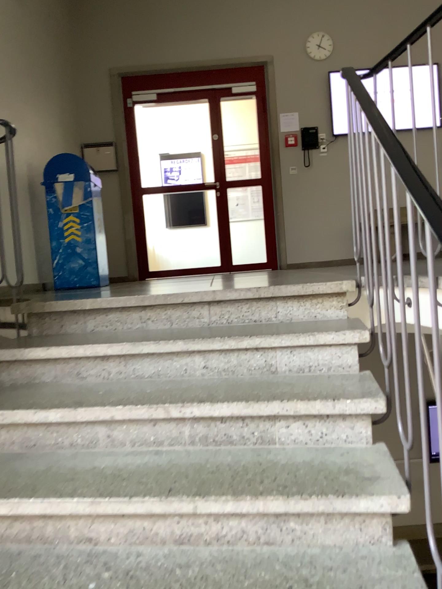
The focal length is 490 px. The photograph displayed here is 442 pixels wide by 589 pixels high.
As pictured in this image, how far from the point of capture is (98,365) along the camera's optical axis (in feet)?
6.59

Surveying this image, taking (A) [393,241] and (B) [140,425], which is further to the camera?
(B) [140,425]

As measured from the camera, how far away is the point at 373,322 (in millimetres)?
1667

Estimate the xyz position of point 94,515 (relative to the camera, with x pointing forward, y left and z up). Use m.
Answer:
(1.43, 0.37, -0.66)

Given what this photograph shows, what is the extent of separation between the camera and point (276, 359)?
74.5 inches

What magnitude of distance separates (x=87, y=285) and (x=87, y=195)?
2.37ft

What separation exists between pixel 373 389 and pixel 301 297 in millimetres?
642

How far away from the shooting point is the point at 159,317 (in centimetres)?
226

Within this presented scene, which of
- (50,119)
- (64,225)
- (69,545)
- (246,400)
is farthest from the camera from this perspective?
(50,119)

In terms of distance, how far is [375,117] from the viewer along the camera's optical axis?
148 centimetres

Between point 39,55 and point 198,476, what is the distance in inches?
162

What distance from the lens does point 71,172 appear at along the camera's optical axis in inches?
156

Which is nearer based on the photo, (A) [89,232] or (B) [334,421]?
(B) [334,421]

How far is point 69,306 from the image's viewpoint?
249cm

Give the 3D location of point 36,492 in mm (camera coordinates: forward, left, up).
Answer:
(1439, 540, -602)

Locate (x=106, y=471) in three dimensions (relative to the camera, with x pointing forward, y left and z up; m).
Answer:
(1.49, 0.35, -0.56)

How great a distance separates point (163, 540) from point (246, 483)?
275mm

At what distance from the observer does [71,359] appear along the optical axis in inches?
80.7

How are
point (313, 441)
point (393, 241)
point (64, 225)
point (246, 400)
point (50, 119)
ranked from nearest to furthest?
1. point (393, 241)
2. point (313, 441)
3. point (246, 400)
4. point (64, 225)
5. point (50, 119)

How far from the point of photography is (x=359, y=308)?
2076 millimetres

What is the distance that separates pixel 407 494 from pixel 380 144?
958mm

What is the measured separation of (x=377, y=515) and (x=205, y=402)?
0.65 m

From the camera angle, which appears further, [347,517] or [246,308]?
[246,308]
